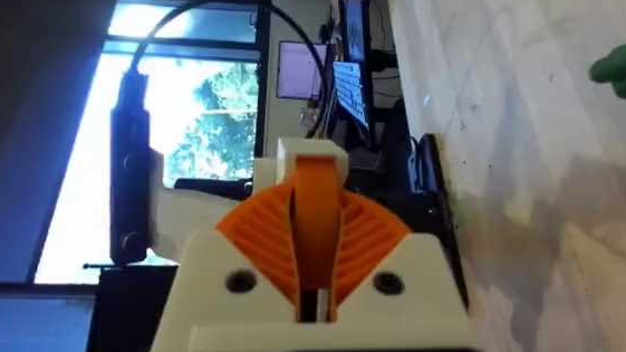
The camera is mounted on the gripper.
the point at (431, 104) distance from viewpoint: 499 mm
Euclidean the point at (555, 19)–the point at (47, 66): 3035 mm
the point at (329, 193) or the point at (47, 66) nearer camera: The point at (329, 193)
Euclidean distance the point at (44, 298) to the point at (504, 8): 2391 mm
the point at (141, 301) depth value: 1786 mm
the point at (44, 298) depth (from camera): 2031 mm
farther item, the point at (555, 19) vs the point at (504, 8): The point at (504, 8)
